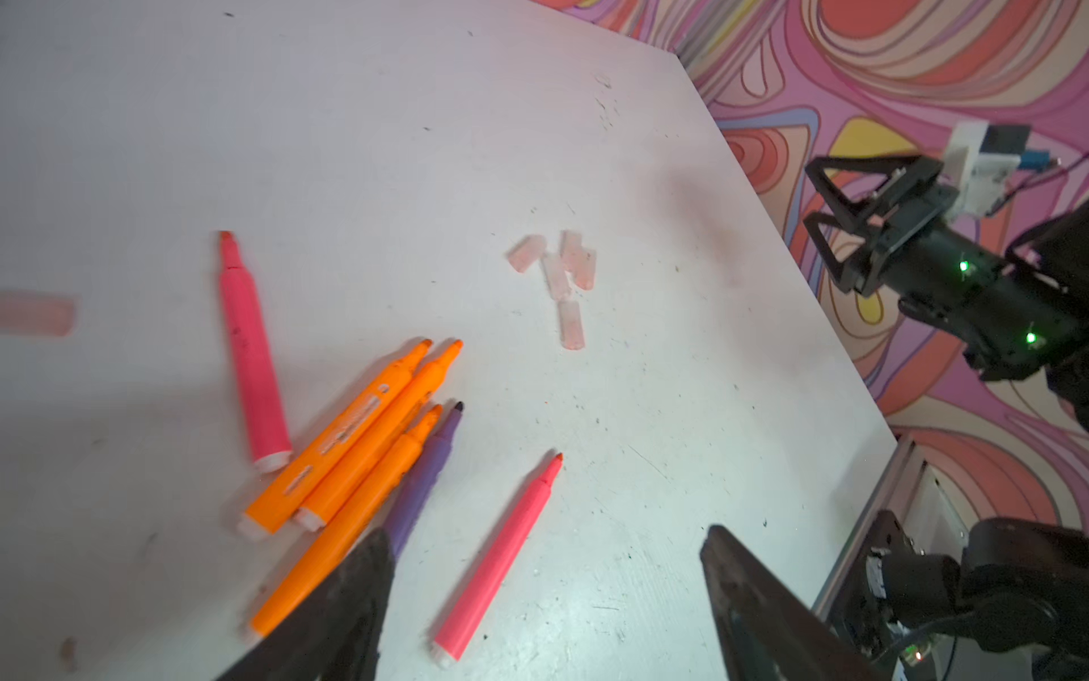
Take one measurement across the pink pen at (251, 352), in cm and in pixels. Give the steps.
Real size ≈ 12.3 cm
Endpoints: (227, 231), (275, 469)
Size in the image = √((275 - 227)² + (469 - 231)²) = 243 px
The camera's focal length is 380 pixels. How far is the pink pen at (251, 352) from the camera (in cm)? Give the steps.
Distance = focal length × real size / size in the image = 380 × 12.3 / 243 = 19.2 cm
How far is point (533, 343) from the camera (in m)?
0.29
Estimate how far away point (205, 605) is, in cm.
15.8
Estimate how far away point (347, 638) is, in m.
0.08
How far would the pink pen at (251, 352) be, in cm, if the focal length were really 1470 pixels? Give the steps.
Distance = focal length × real size / size in the image = 1470 × 12.3 / 243 = 74.4 cm
